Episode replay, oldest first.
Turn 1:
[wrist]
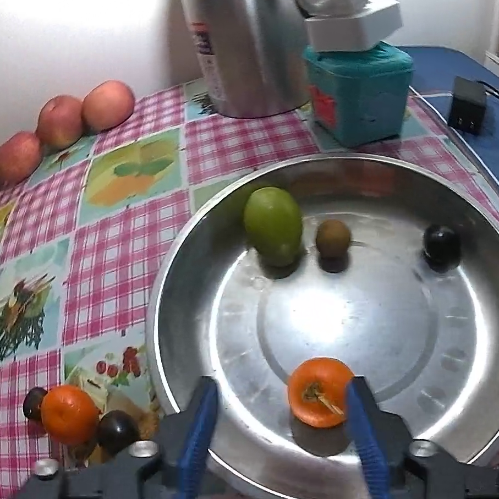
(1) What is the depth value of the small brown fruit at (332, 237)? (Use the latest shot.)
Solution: 8.4 inches
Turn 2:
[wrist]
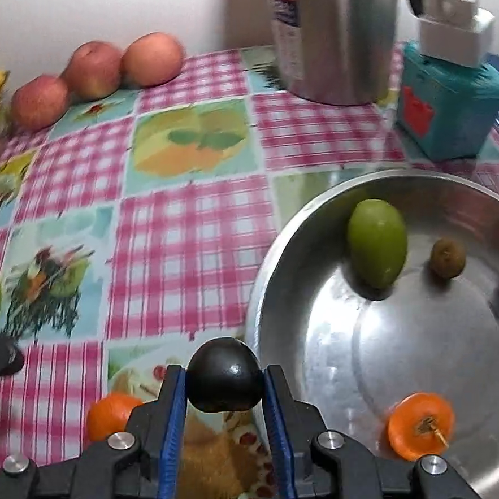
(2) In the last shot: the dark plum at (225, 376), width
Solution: 1.0 inches
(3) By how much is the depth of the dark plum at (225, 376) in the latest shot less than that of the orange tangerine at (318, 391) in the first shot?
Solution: 1.9 inches
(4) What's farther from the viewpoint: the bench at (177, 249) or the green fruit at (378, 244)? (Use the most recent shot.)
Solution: the bench
